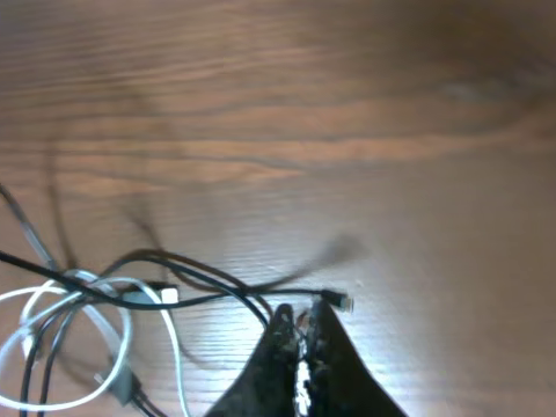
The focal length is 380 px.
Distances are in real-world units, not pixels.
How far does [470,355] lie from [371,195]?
0.13 meters

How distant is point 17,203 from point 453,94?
1.117 ft

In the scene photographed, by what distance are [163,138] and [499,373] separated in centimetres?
29.2

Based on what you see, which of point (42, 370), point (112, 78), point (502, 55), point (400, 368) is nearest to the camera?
point (502, 55)

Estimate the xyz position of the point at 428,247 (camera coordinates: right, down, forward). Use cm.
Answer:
(10.4, 2.7, 25.5)

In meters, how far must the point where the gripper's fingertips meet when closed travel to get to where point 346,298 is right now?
0.18

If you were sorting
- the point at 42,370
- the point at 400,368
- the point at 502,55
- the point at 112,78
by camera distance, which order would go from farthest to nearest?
1. the point at 42,370
2. the point at 112,78
3. the point at 400,368
4. the point at 502,55

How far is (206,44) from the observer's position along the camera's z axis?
0.899 ft

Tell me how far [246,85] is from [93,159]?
0.13m

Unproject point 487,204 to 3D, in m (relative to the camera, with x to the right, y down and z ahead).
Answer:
(0.141, -0.003, 0.247)

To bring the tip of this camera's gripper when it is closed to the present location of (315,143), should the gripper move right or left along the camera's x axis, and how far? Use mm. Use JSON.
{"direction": "right", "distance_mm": 23}

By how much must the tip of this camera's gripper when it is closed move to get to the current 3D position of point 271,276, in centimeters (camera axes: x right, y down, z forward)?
(-0.8, 1.5, 18.1)

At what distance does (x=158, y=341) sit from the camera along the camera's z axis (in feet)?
0.97

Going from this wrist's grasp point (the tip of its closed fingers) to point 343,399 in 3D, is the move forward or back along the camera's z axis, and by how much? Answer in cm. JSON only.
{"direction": "back", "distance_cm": 3.5}

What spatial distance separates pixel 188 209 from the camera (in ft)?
0.93

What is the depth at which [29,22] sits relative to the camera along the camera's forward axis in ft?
0.97

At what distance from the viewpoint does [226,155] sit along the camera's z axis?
0.907 feet

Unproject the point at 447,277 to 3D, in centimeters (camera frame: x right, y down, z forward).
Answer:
(11.7, 4.8, 25.4)

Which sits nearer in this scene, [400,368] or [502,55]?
[502,55]

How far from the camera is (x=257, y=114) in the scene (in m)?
0.27

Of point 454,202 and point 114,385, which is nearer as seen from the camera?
point 454,202

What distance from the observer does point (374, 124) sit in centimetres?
25.7

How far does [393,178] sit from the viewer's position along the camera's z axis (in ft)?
0.84

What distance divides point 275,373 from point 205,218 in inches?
8.76

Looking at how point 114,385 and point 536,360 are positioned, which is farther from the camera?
point 114,385

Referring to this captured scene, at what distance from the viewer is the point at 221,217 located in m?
0.28

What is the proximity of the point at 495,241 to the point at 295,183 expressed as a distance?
0.14 metres
